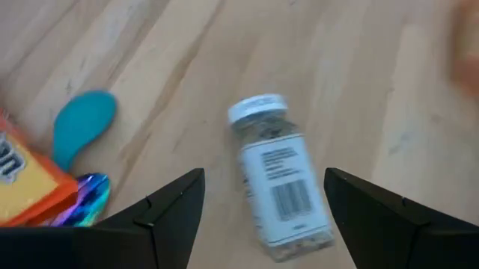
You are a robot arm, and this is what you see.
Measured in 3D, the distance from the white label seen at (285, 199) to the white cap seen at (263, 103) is 66 millimeters.
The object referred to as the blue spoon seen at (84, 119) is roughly 59 millimeters long.
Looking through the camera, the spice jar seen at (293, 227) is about 144 millimeters away.
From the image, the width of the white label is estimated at 45 millimeters.
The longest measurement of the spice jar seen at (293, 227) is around 105 millimeters.
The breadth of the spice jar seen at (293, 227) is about 45 millimeters.
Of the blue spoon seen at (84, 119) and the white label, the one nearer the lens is the white label.
